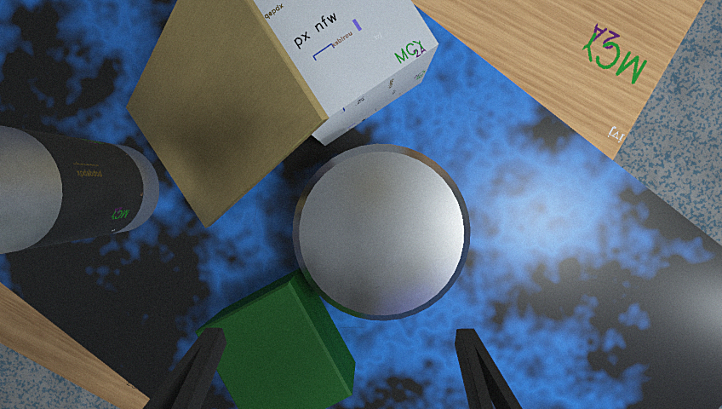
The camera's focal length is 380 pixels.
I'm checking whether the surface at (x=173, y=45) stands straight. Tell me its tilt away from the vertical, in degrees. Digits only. 55
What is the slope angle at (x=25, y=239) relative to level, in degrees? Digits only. 90
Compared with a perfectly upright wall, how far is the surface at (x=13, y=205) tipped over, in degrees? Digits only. 28
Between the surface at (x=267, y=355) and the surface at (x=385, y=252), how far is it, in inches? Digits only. 3
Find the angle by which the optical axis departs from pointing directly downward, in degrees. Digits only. 3
